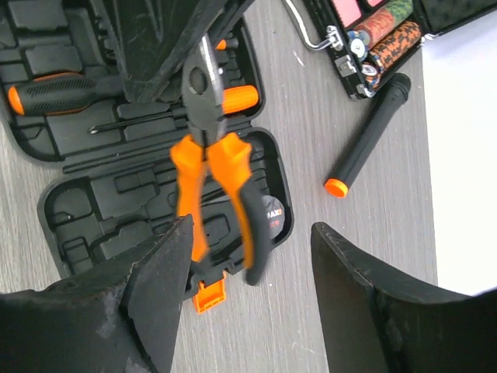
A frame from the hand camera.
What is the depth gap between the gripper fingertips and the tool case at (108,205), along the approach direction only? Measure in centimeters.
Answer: Approx. 9.7 cm.
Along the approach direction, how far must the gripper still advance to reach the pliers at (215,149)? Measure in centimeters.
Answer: Approx. 3.5 cm.
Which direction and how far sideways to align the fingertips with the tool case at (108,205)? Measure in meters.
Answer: 0.132 m to the left.
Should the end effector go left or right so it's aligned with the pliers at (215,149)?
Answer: Left.
